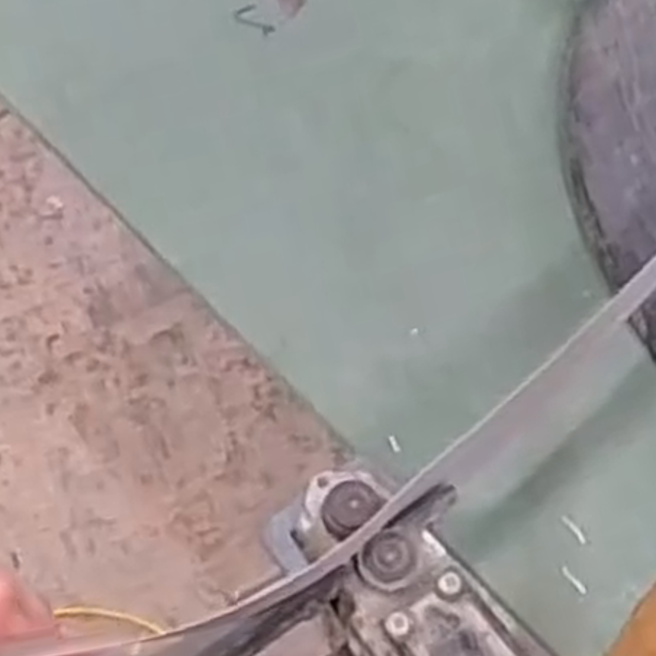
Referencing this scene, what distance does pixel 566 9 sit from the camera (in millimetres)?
658

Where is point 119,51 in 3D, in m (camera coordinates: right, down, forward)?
(-0.114, -0.151, 0.642)

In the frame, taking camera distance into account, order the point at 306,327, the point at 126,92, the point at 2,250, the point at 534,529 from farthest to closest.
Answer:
the point at 2,250, the point at 126,92, the point at 306,327, the point at 534,529

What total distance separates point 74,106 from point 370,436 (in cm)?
24.5

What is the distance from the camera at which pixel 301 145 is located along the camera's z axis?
623mm

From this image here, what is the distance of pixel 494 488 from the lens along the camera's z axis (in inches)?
20.64

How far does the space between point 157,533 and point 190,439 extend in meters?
0.121

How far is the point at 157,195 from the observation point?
599 mm

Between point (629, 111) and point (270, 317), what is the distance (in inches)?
8.55

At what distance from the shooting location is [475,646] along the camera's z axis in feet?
1.456

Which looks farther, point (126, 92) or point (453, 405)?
point (126, 92)

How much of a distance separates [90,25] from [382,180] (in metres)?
0.185

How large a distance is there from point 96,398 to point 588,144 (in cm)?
91.7

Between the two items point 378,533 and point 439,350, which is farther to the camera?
point 439,350

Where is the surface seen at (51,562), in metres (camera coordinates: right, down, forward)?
(-0.315, 0.267, 1.290)

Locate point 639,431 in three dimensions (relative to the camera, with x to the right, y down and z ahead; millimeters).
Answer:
(145, 48, 531)

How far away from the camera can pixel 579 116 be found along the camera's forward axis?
1.975 ft

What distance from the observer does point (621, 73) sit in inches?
24.30

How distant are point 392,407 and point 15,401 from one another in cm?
93.9

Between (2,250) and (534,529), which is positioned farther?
(2,250)

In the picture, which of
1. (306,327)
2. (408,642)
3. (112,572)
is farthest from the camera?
(112,572)

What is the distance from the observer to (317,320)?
1.873ft

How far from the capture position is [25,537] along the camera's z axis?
4.276 feet
